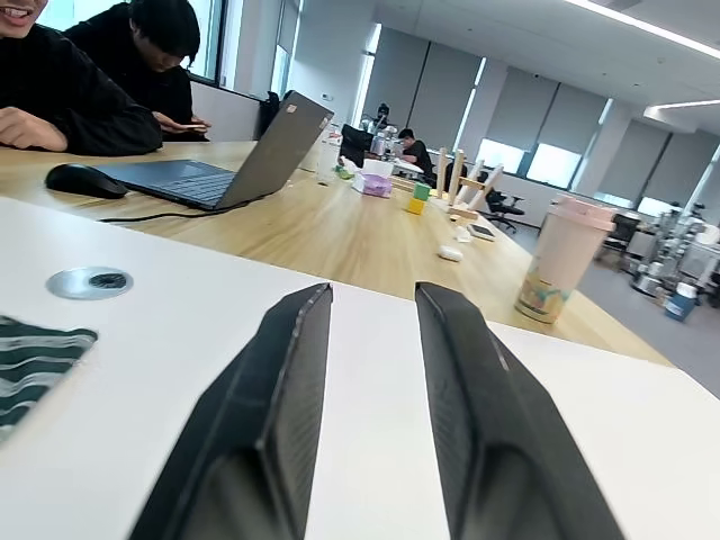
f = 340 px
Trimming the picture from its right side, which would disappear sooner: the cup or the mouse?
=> the cup
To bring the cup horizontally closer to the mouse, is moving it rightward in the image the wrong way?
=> yes
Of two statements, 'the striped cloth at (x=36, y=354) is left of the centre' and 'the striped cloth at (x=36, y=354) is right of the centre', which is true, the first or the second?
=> the first
